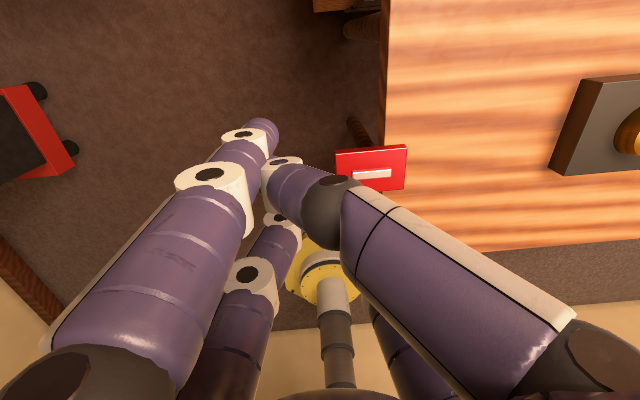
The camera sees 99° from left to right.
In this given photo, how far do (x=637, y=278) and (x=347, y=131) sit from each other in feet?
7.443

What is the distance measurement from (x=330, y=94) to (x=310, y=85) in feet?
0.299

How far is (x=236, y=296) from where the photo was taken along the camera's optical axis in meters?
0.132

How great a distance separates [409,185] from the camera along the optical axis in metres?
0.472

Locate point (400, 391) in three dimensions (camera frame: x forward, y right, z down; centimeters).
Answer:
(10.7, 3.2, 7.5)

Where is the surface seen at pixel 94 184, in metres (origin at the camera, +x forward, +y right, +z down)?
(1.328, -1.096, -0.075)

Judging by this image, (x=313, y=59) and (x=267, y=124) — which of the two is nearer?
(x=267, y=124)

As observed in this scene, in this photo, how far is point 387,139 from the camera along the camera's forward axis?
0.427m

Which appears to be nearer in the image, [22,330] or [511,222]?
[511,222]

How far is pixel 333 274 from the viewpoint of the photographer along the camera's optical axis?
1487mm

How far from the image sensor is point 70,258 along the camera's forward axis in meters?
1.563

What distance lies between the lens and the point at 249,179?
12.7cm

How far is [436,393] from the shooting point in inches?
3.77

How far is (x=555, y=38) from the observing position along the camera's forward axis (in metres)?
0.364

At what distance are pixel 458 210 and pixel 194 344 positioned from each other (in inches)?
20.60

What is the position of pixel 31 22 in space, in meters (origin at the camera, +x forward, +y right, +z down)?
(0.986, -1.041, -0.640)

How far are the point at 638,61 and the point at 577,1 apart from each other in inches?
5.51

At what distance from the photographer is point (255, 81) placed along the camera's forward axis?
1117 mm

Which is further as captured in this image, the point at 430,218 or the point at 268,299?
the point at 430,218

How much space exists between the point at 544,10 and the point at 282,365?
2.022 meters

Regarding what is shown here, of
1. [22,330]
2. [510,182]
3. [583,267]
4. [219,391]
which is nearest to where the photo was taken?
[219,391]

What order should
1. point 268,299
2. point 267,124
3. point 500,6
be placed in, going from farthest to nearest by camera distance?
point 500,6 → point 267,124 → point 268,299

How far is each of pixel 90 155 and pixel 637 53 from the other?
1727 mm
